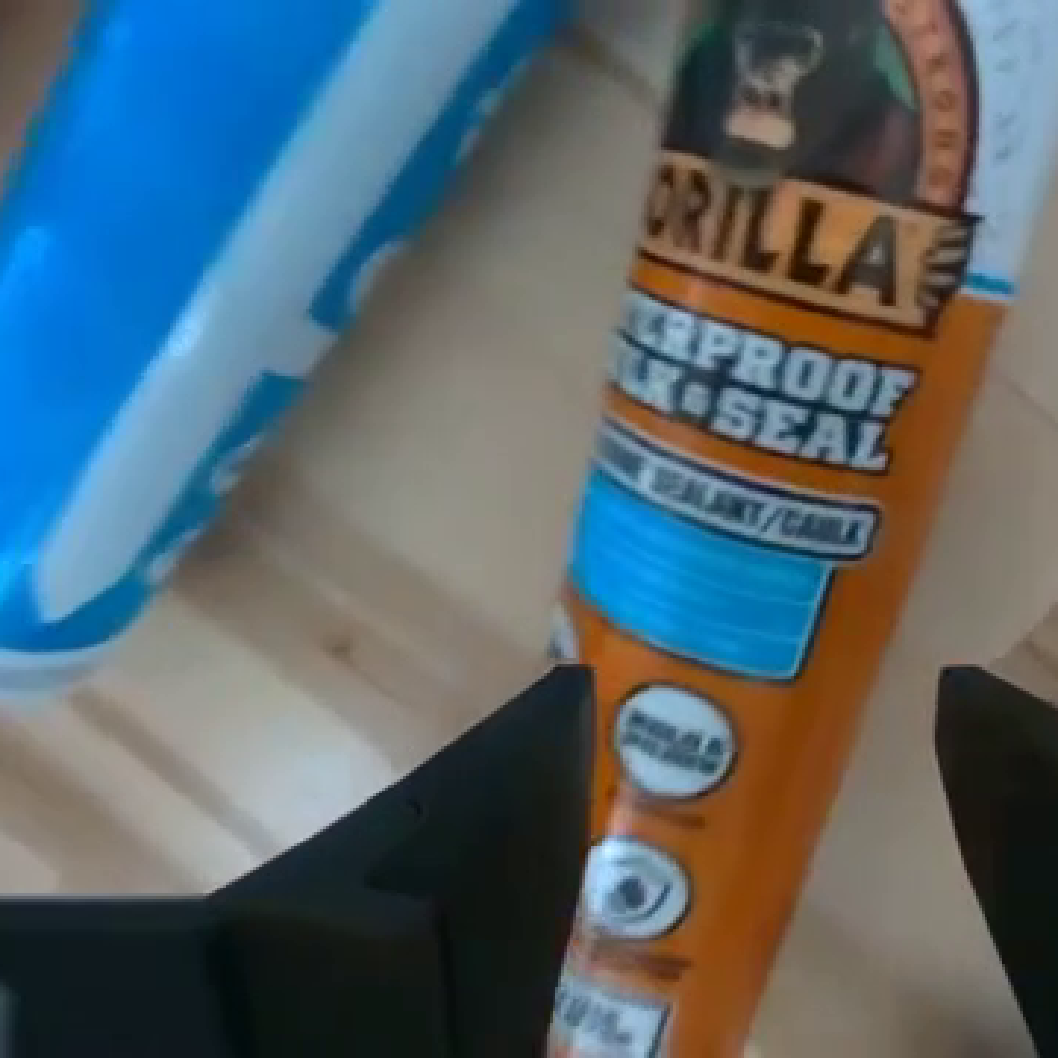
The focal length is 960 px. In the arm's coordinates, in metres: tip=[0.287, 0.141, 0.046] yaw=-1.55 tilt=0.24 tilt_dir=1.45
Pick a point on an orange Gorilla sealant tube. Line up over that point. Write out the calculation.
Orange Gorilla sealant tube: pixel (745, 504)
Spot straight below the gripper: (781, 650)
Offset right in the picture ≈ -0.005 m
Offset up in the picture ≈ 0.019 m
Picture right, in the arm's axes = (cos(yaw), sin(yaw)) = (cos(-1.55), sin(-1.55)) = (0.021, -1.000)
Picture up, in the arm's axes = (-sin(yaw), cos(yaw)) = (1.000, 0.021)
Move = offset right × picture right + offset up × picture up = -0.005 × (0.021, -1.000) + 0.019 × (1.000, 0.021) = (0.019, 0.005) m
New position = tip + move = (0.287, 0.141) + (0.019, 0.005) = (0.306, 0.146) m
Length of the move = √(0.019² + 0.005²) = 0.01965 m
Lined up already (within 0.02 m)? 0.01965 < 0.02, so yes
